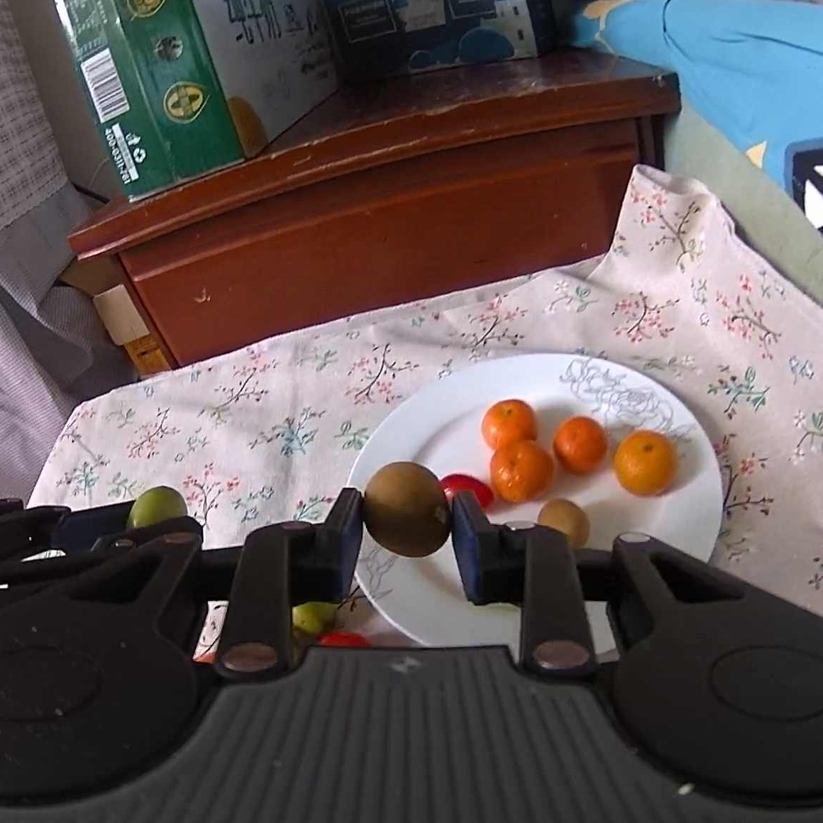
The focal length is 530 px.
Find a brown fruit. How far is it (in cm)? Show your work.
Location: (408, 509)
Edge pixels: (407, 462), (407, 558)
Apparent span = 558 - 462 = 96 px
Real span ≈ 2.6 cm
Depth = focal length · real span / apparent span = 530 · 2.6 / 96 = 14.4 cm
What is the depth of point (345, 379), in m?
0.40
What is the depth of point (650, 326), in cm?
35.1
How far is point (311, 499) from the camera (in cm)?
32.0
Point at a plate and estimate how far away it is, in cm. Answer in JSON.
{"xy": [706, 519], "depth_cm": 22.2}
